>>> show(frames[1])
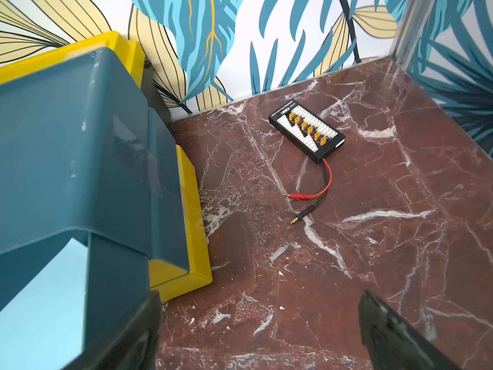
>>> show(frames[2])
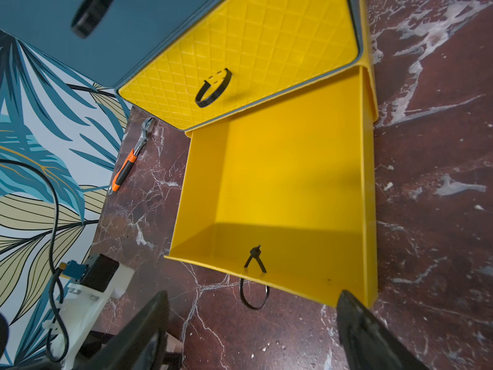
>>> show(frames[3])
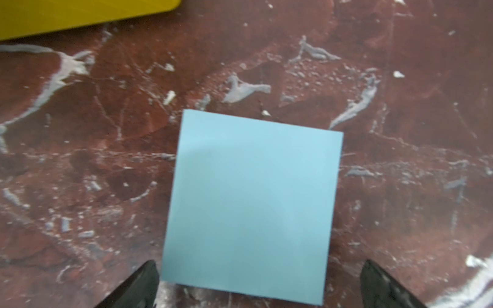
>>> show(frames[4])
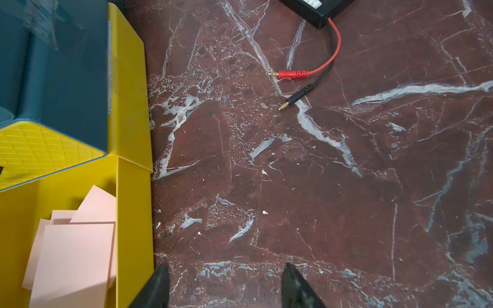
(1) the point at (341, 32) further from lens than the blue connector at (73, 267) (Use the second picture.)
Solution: no
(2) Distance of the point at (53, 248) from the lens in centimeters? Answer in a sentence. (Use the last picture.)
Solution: I'd estimate 21.6 cm.
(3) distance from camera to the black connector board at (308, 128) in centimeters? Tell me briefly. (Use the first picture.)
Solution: About 39.2 cm.
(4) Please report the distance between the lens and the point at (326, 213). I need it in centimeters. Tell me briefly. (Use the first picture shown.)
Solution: Close to 32.3 cm.
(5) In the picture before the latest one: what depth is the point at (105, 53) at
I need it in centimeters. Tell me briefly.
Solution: Roughly 11.6 cm.
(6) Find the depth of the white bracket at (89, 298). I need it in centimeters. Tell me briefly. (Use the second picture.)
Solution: Roughly 21.6 cm from the viewpoint.
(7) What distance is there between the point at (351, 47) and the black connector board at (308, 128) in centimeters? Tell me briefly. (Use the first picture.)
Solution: 24.7 cm
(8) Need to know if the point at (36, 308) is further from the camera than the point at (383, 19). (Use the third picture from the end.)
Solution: yes
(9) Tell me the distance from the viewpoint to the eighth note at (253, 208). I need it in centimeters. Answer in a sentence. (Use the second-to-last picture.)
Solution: I'd estimate 9.9 cm.
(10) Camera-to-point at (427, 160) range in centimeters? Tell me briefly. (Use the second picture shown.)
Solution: Roughly 15.8 cm.
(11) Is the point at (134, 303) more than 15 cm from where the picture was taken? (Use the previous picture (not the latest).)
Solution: no
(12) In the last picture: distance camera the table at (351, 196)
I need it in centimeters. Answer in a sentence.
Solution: The camera is 22.0 cm from the table at (351, 196).
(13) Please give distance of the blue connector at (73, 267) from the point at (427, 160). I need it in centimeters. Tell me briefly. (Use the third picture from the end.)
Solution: Straight line: 34.3 cm.
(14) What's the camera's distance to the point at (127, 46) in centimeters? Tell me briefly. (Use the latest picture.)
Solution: 26.2 cm.
